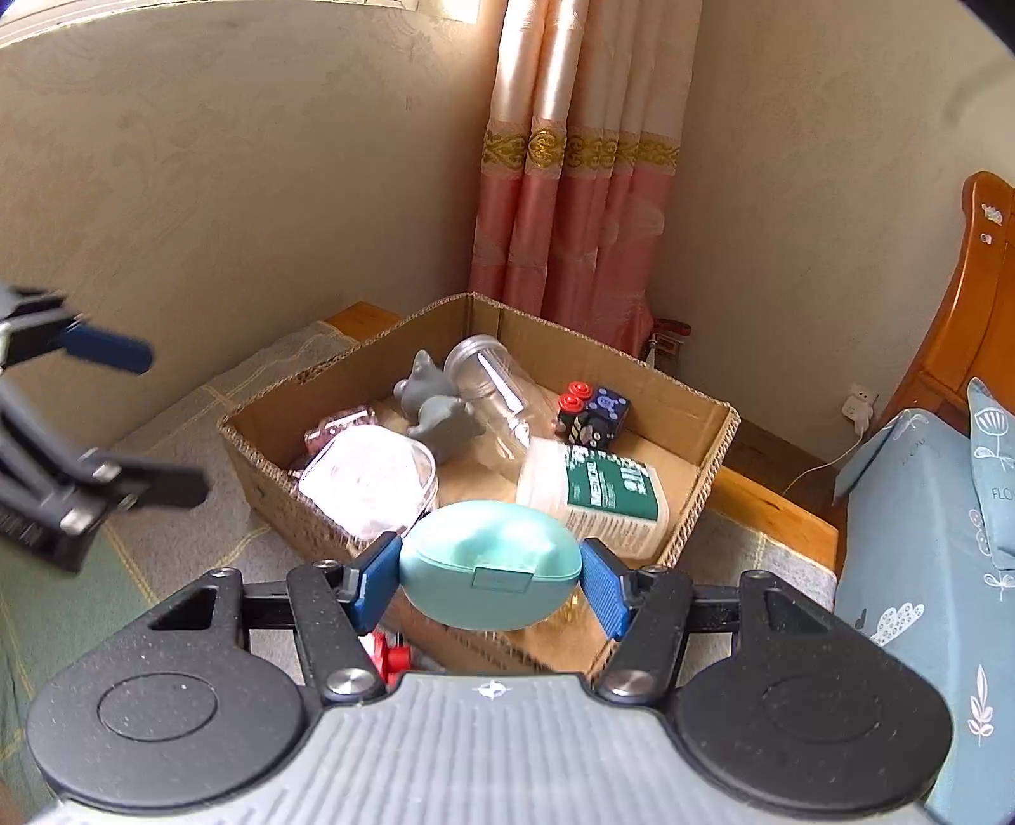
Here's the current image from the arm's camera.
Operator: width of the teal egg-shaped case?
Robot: 4.9 cm
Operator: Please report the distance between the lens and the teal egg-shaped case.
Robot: 12.2 cm
